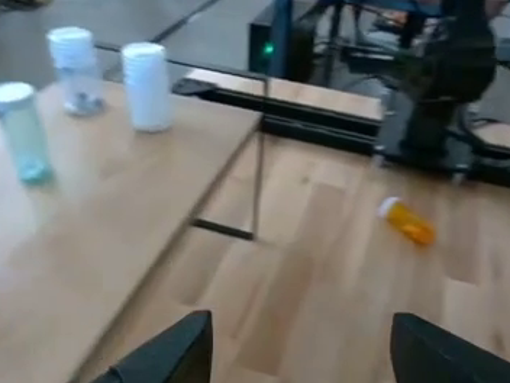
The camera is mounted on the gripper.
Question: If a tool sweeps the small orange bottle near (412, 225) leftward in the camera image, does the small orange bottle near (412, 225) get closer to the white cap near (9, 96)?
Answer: Yes.

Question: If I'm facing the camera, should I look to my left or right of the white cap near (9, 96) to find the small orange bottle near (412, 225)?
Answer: Left.

